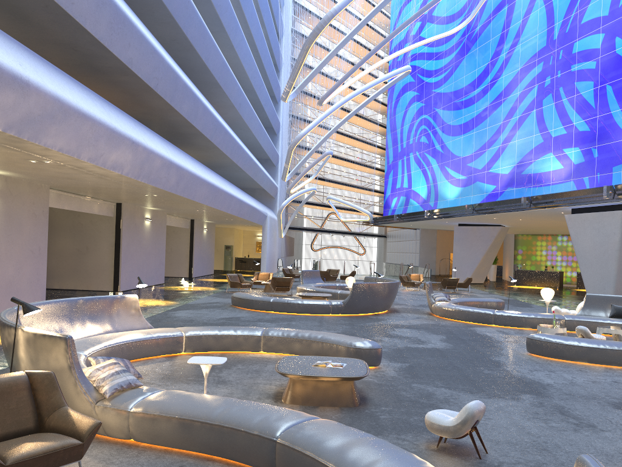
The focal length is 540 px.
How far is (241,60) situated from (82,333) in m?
21.4

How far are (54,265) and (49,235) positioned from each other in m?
1.18

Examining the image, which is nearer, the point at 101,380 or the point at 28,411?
the point at 28,411

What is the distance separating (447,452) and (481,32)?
32.2 metres

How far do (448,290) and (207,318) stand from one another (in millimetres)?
18002

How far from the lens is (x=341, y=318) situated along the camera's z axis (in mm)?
14931

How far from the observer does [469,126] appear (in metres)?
33.1

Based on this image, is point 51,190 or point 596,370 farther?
point 51,190

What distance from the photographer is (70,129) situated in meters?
9.59

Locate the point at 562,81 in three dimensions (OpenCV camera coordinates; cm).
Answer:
(1184, -799, 2531)

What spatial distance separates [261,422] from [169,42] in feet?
59.2

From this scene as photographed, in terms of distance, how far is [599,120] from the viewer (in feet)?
75.6

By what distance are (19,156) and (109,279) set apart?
36.7ft

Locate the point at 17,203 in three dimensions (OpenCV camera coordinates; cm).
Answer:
(-756, -125, 1385)

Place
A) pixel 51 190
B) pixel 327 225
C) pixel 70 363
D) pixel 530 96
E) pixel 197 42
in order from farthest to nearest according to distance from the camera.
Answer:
pixel 327 225
pixel 530 96
pixel 197 42
pixel 51 190
pixel 70 363

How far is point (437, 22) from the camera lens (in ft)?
124

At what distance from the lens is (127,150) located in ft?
39.7

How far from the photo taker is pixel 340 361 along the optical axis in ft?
23.8

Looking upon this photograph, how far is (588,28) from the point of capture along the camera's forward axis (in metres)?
23.9

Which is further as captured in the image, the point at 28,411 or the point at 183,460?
the point at 183,460

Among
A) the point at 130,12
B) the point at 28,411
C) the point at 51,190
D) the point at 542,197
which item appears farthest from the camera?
the point at 542,197

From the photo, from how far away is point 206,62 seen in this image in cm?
1979

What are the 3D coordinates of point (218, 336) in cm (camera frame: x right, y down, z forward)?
(-161, 147, 938)
